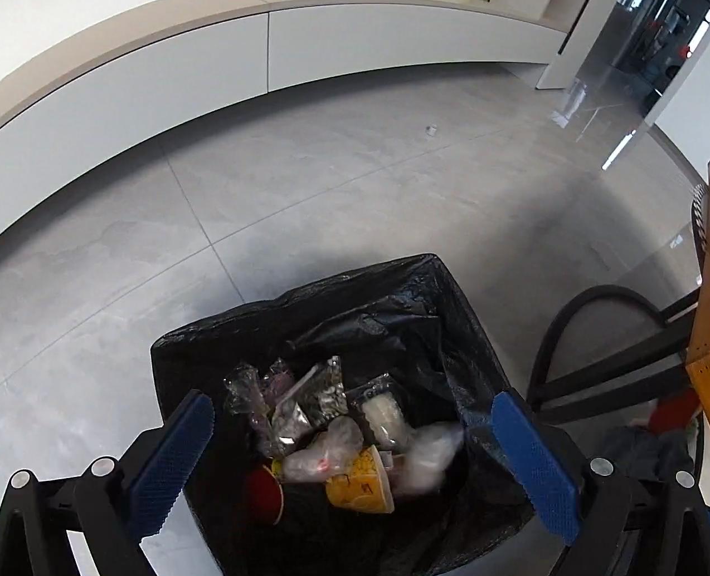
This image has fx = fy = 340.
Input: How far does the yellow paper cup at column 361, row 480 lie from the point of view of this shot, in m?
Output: The camera is 0.375 m from the yellow paper cup at column 361, row 480.
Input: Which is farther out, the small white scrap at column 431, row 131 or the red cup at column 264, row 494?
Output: The small white scrap lies farther out.
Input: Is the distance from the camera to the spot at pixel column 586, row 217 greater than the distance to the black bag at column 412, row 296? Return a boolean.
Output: True
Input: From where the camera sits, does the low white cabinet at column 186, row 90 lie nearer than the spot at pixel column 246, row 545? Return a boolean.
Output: False
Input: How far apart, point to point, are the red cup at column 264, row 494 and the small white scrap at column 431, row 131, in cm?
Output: Best guess: 89.3 cm.
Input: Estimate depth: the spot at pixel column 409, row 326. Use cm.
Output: 41.3 cm.
